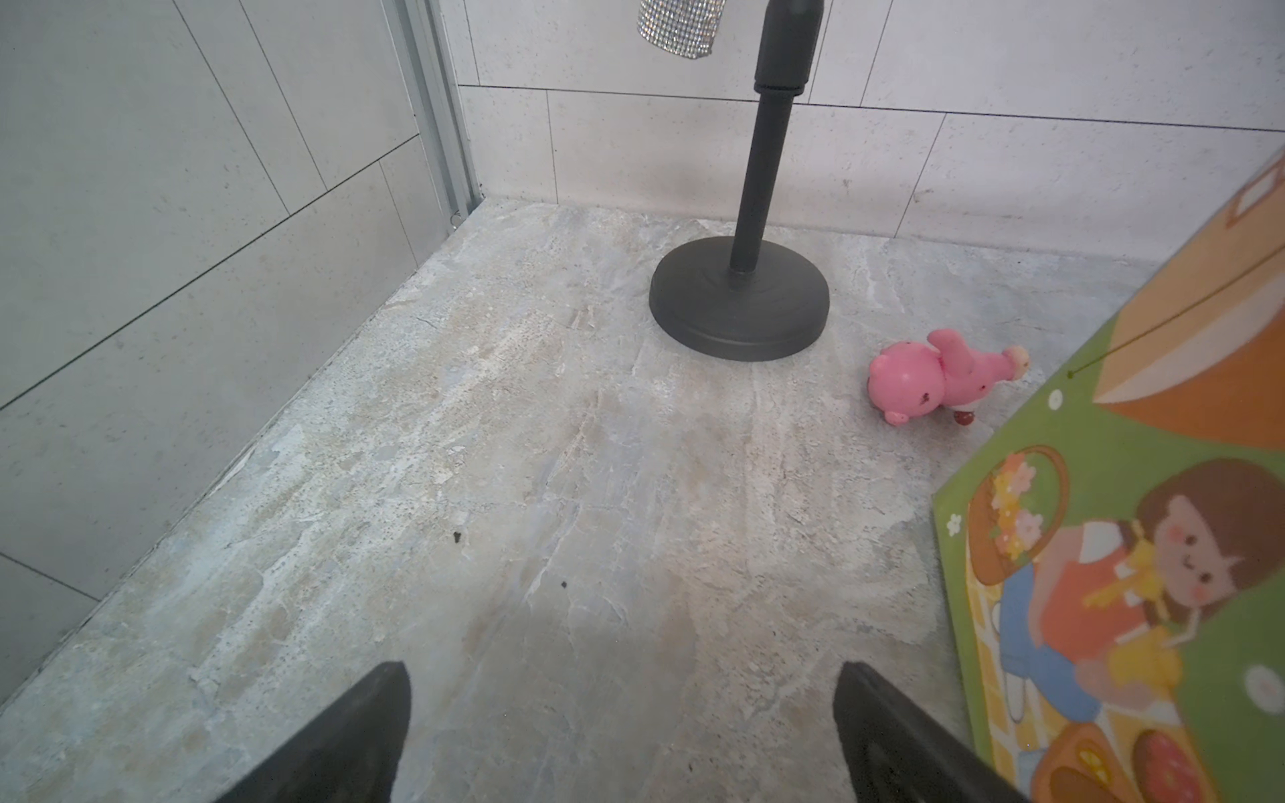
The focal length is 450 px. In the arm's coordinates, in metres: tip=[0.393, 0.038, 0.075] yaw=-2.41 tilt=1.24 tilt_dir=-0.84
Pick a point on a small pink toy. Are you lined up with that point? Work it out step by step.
Small pink toy: pixel (921, 377)
Going straight down, the gripper lands at: (628, 744)
Offset right in the image ≈ 0.138 m
Offset up in the image ≈ 0.127 m
Image right, in the arm's axes = (cos(yaw), sin(yaw)) = (cos(-2.41), sin(-2.41)) = (-0.744, -0.668)
Image up, in the arm's axes = (-sin(yaw), cos(yaw)) = (0.668, -0.744)
Move = offset right · image right + offset up · image up = 0.138 · (-0.744, -0.668) + 0.127 · (0.668, -0.744) = (-0.018, -0.187) m
Target = tip + move = (0.393, 0.038) + (-0.018, -0.187) = (0.375, -0.149) m
Length of the move = √((-0.018)² + (-0.187)²) = 0.188 m
Lined up (within 0.02 m)? 0.188 ≥ 0.02, so no
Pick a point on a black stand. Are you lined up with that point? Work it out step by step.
Black stand: pixel (738, 294)
Going straight down, the gripper lands at: (628, 744)
Offset right in the image ≈ 0.070 m
Offset up in the image ≈ 0.211 m
Image right, in the arm's axes = (cos(yaw), sin(yaw)) = (cos(-2.41), sin(-2.41)) = (-0.744, -0.668)
Image up, in the arm's axes = (-sin(yaw), cos(yaw)) = (0.668, -0.744)
Move = offset right · image right + offset up · image up = 0.070 · (-0.744, -0.668) + 0.211 · (0.668, -0.744) = (0.089, -0.204) m
Target = tip + move = (0.393, 0.038) + (0.089, -0.204) = (0.482, -0.166) m
Length of the move = √(0.089² + (-0.204)²) = 0.223 m
Lined up (within 0.02 m)? 0.223 ≥ 0.02, so no
